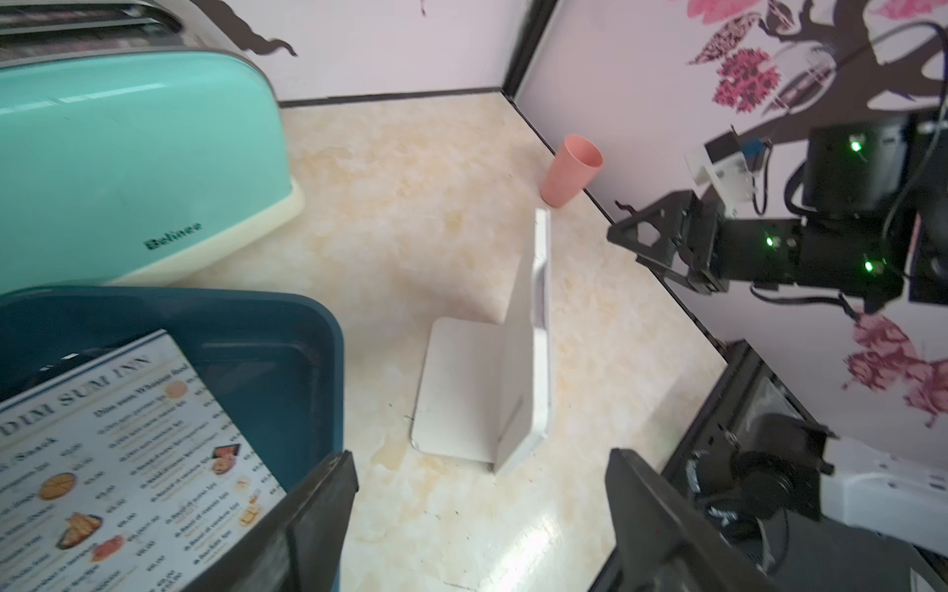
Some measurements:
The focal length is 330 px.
(1) tell me up or down in the wrist image to point at the toaster located at (x=146, y=179)
Solution: Up.
(2) By how much, and which way, is the toaster located at (x=146, y=179) off to the side of the gripper?
Solution: About 10.2 inches to the left.
